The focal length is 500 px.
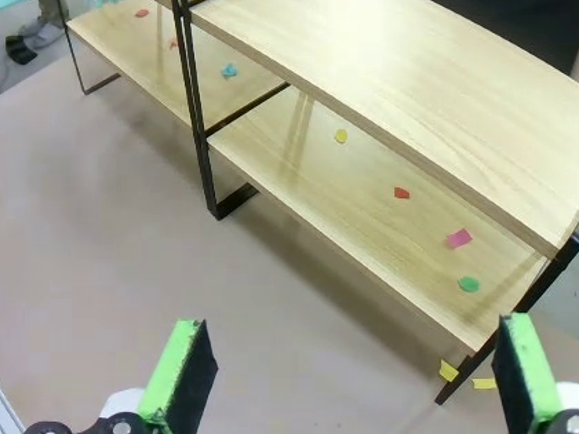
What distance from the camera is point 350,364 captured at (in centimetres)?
54.8

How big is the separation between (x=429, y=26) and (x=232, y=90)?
0.258 m

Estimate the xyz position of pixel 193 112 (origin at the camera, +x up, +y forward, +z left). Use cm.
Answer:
(11.0, 51.7, 10.2)

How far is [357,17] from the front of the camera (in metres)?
0.431

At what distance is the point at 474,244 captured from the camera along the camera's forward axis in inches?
19.47

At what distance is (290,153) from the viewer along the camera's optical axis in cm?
57.7

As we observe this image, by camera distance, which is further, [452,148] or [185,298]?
[185,298]

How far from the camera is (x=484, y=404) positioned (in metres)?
0.512

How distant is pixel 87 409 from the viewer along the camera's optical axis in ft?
1.661

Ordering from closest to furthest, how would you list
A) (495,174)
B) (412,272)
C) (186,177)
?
(495,174)
(412,272)
(186,177)

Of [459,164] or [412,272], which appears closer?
[459,164]

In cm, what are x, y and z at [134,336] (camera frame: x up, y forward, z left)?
(-14.1, 56.5, 18.4)

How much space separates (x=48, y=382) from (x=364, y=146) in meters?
0.468

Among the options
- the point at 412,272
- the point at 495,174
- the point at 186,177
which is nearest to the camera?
the point at 495,174

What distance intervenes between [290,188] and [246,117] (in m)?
0.129

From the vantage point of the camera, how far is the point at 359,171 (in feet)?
1.846

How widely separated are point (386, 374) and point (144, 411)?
1.570 feet

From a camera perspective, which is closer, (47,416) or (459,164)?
(459,164)

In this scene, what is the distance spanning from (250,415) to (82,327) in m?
0.230

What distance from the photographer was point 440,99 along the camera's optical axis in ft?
1.191

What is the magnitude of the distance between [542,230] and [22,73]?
201.9 centimetres

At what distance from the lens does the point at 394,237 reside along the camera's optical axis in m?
0.505

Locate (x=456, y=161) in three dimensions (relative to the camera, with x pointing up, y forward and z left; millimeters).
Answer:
(37, 325, -113)
